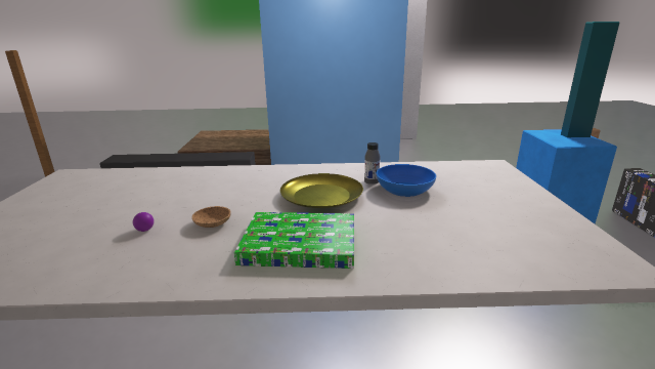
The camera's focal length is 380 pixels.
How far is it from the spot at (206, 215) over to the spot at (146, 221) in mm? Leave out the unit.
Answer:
127
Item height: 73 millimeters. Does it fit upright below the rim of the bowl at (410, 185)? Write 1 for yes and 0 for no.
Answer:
0
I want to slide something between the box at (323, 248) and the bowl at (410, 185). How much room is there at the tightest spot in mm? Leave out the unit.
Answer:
171
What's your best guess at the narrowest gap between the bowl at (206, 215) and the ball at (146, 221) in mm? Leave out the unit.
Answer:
82
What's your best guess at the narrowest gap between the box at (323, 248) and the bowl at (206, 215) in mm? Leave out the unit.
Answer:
58
